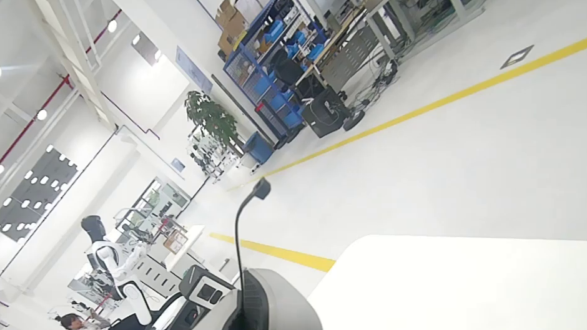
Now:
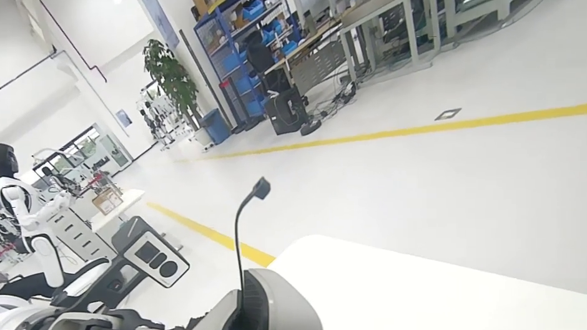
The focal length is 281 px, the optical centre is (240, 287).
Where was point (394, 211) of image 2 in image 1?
[471, 183]
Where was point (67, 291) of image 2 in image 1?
[155, 326]
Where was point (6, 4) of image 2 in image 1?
[79, 104]
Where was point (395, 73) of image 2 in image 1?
[440, 34]
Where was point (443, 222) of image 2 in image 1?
[540, 180]
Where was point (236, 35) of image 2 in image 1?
[262, 60]
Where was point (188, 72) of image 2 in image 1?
[225, 108]
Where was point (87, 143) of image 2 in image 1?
[152, 195]
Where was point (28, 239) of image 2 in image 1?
[120, 288]
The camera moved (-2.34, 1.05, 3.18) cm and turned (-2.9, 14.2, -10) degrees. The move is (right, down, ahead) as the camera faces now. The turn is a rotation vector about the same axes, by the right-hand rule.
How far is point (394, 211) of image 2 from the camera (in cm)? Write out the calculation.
In image 1: (471, 183)
Lens distortion: small
Corrected for the turn = (471, 183) rotated by (2.9, -14.2, 10) degrees = (388, 215)
Parallax in x = 388 - 394 = -6 px, too small to triangulate
Depth by eye ≈ 160.5 cm
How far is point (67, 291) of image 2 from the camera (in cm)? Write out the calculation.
In image 1: (155, 326)
Lens distortion: small
Corrected for the turn = (155, 326) rotated by (2.9, -14.2, 10) degrees = (67, 292)
Parallax in y = 292 - 291 = 1 px, too small to triangulate
Depth by eye ≈ 278.1 cm
